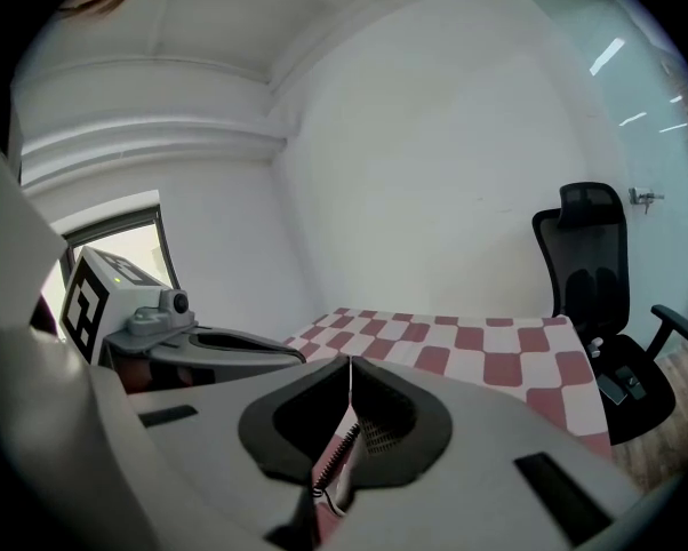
Prompt: depth of point 271,169
(A) 33 cm
(B) 147 cm
(C) 16 cm
(D) 70 cm
Response: (B) 147 cm

Prompt: Which one is more distant from the lens: point 433,360 or point 399,350?
(A) point 399,350
(B) point 433,360
Response: (A) point 399,350

Prompt: What's the depth of point 202,234 in this frame?
(A) 71 cm
(B) 33 cm
(C) 48 cm
(D) 105 cm
Response: (D) 105 cm

Prompt: Straight-line distance, point 433,360 to point 320,144?
(A) 142 cm
(B) 225 cm
(C) 90 cm
Response: (A) 142 cm

Prompt: What's the z-distance of point 338,222 from the camera?
(A) 123 cm
(B) 56 cm
Response: (A) 123 cm

Prompt: What is the depth value of point 207,245?
(A) 232 cm
(B) 108 cm
Response: (B) 108 cm

Prompt: How long would a straight line from point 202,234 to point 207,245 be?
(A) 1 cm
(B) 5 cm
(C) 8 cm
(D) 2 cm
Response: (C) 8 cm

Prompt: what is distance between point 271,169 and point 399,350
(A) 400 cm
(B) 184 cm
Response: (B) 184 cm

